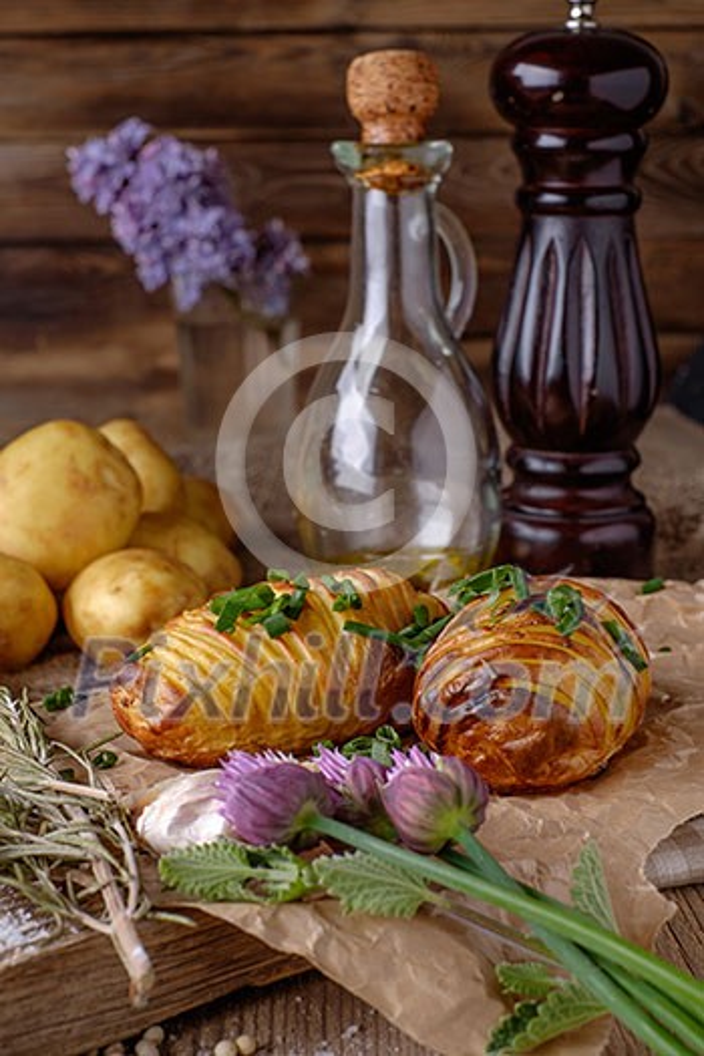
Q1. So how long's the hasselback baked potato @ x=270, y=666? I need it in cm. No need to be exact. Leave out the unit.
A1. 10

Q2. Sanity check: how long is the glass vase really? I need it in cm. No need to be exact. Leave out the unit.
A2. 9

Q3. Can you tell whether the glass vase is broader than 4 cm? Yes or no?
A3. yes

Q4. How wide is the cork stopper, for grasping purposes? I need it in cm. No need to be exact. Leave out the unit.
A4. 3

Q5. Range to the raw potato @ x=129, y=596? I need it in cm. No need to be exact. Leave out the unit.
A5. 74

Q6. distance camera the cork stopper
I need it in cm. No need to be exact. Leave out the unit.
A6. 75

